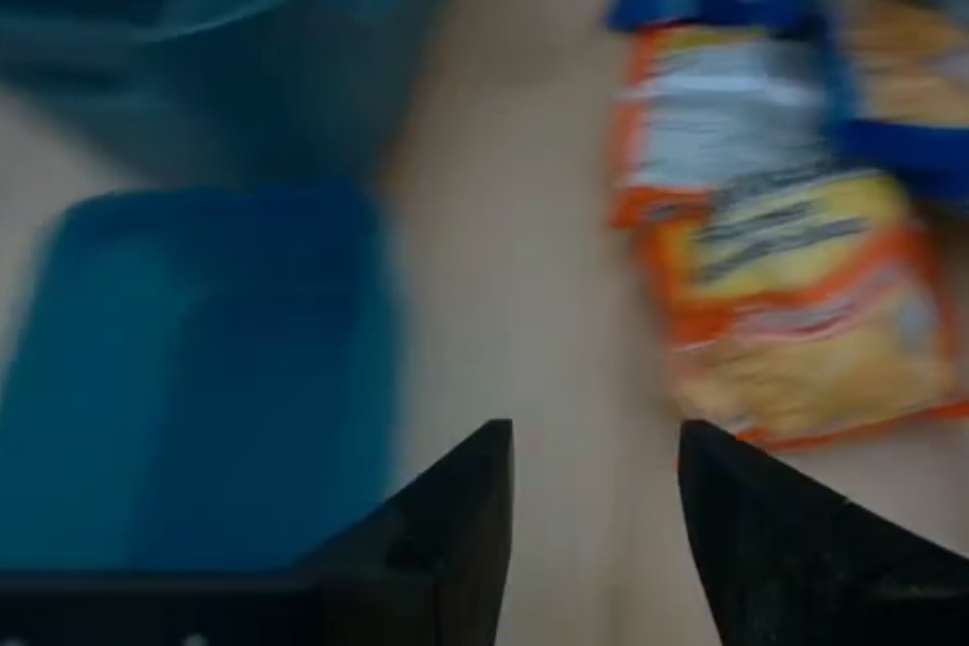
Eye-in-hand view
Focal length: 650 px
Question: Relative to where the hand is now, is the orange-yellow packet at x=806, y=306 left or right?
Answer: Right.

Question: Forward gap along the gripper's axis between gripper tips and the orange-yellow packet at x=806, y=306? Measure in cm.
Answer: Approximately 11.4 centimeters.

